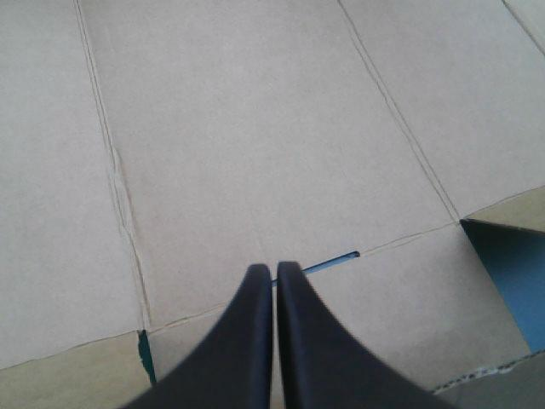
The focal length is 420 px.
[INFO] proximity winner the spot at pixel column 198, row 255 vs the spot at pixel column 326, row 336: The spot at pixel column 326, row 336.
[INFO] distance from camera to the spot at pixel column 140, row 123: 0.274 m.
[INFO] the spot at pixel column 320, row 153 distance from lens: 0.263 m.
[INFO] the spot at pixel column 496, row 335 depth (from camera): 0.219 m.
